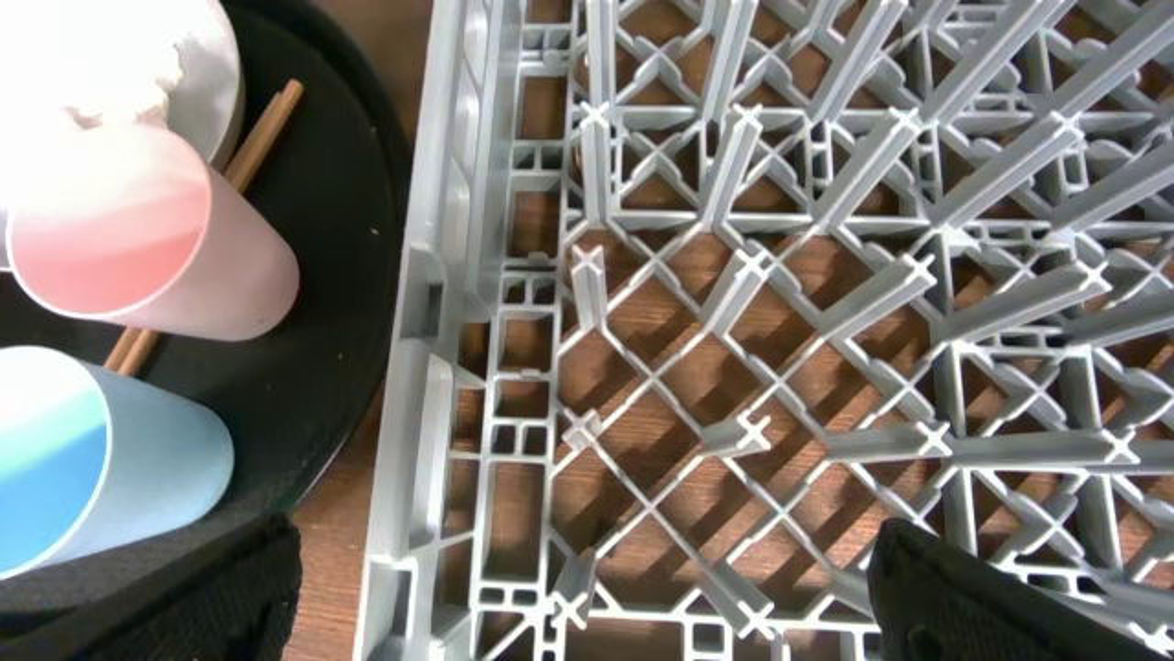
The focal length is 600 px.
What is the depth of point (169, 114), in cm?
33.0
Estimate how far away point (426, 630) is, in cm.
20.0
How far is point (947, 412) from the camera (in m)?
0.259
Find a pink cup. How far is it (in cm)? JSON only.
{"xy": [143, 248], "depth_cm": 26.4}
